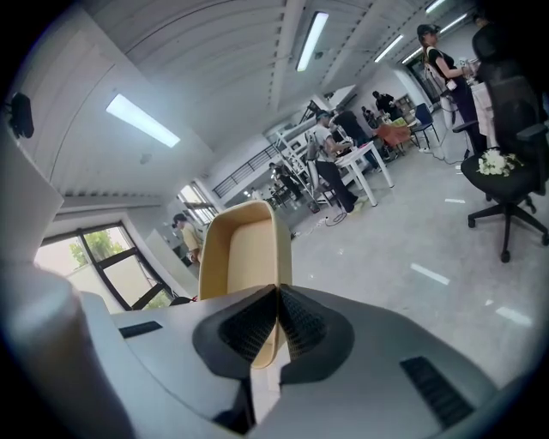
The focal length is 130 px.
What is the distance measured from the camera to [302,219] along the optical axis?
3204 millimetres

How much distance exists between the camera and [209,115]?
1.789m

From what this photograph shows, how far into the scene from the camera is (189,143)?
193.2cm

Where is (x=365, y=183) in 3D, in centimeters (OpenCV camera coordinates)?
(115.6, -49.6, 147.9)

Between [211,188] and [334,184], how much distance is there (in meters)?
4.669

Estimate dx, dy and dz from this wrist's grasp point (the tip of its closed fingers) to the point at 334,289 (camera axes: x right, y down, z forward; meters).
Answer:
(0.501, 0.543, 0.905)

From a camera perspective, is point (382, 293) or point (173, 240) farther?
point (173, 240)

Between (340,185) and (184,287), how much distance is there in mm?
3072

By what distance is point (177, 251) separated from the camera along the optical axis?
1874mm

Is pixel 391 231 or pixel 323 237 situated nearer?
pixel 391 231

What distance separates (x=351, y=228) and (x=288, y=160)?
2278 millimetres

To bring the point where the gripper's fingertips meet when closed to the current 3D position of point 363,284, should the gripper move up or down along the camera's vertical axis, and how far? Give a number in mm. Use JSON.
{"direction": "down", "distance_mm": 437}

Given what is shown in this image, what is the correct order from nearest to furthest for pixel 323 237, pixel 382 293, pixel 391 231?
pixel 382 293, pixel 391 231, pixel 323 237

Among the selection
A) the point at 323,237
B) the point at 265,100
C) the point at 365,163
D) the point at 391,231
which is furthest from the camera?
the point at 365,163

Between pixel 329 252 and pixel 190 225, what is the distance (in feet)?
6.451

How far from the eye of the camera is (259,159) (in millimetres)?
4854

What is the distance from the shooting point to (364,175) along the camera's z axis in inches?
108.47

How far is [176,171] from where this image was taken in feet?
7.675

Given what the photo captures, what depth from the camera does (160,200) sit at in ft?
8.654

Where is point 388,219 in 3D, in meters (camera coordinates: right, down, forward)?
(1.213, -0.028, 1.175)

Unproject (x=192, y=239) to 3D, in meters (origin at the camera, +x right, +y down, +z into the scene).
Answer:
(-1.192, 0.254, 1.618)

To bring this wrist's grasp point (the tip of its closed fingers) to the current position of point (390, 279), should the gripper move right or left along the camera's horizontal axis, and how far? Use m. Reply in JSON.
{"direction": "right", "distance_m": 0.809}

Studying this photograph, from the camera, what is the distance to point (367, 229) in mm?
1320

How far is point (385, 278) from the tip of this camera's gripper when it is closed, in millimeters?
1078

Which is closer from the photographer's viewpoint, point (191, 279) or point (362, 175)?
point (362, 175)

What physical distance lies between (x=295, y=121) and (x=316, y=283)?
7367 mm

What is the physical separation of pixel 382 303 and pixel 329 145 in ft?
5.839
